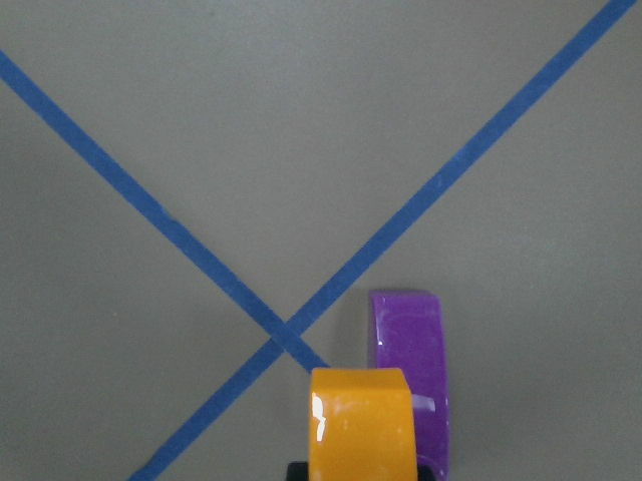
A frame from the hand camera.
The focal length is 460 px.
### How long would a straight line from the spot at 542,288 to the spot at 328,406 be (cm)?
It's about 14.5 cm.

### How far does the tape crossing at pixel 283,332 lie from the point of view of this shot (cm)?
Somewhere near 23.1 cm.

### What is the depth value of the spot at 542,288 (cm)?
It's 23.1 cm away.

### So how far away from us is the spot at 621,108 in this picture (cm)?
Depth: 22.8 cm.

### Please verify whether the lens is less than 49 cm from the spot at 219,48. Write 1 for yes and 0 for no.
1

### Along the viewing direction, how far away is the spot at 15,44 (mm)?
I'd say 226 mm.

